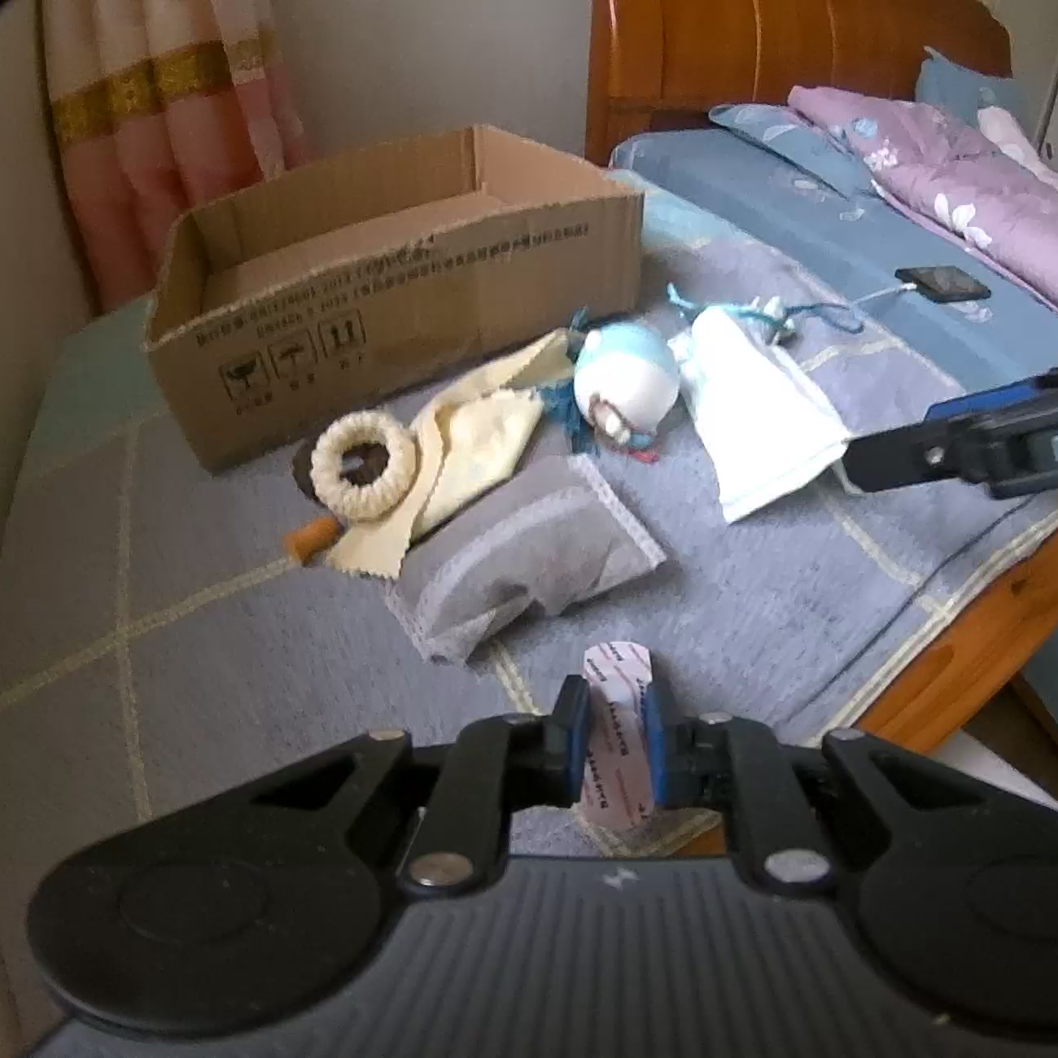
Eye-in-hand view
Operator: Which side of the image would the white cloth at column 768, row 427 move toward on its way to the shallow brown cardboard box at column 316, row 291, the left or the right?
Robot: left
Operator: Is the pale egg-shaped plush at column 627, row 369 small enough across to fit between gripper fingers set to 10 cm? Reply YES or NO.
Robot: YES
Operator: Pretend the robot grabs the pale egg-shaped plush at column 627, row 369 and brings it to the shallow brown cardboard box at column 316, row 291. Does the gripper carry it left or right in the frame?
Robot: left
